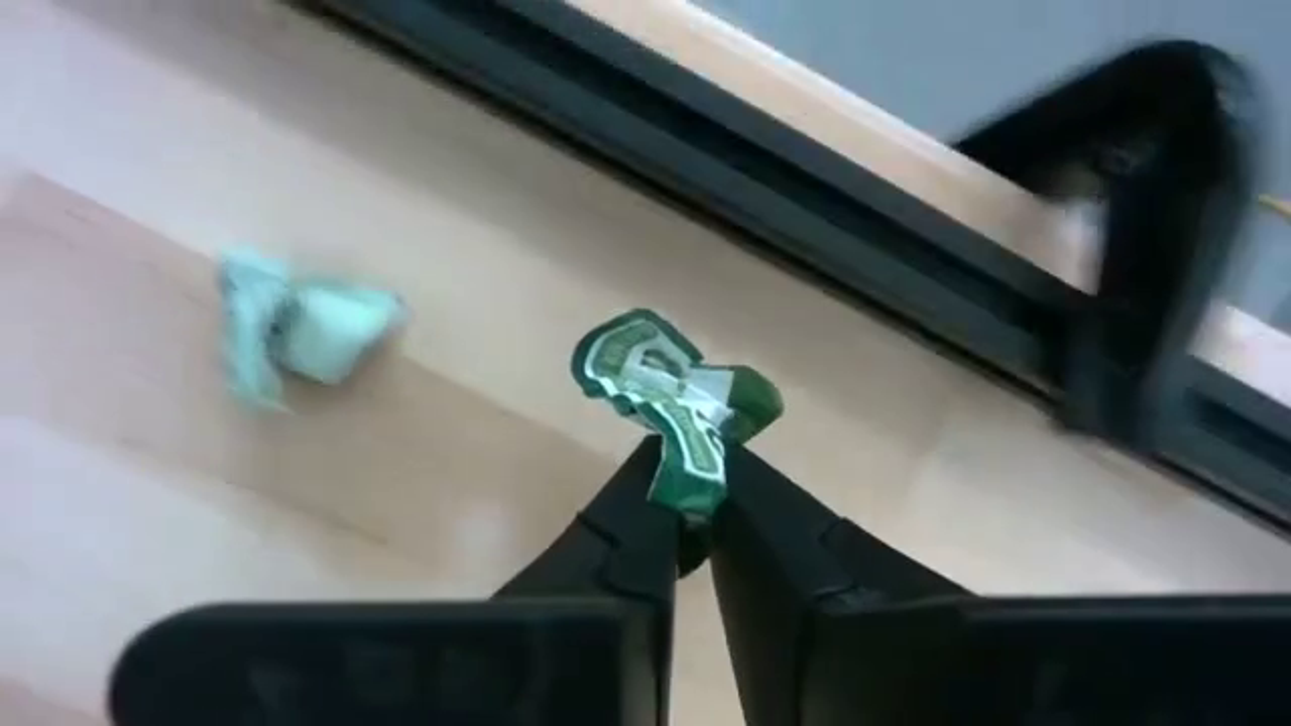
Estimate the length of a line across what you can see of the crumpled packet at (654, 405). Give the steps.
Physical size ≈ 2.7 cm
Endpoints: (575, 353), (726, 453)
Apparent size = √((726 - 575)² + (453 - 353)²) = 181 px
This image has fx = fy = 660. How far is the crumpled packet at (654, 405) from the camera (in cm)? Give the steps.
Distance from the camera = focal length · physical size / apparent size = 660 · 2.7 / 181 = 9.8 cm
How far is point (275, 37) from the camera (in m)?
0.13
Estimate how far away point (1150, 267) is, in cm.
12.2
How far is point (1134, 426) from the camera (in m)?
0.12
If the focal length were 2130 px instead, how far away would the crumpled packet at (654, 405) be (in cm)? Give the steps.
Distance from the camera = focal length · physical size / apparent size = 2130 · 2.7 / 181 = 31.8 cm
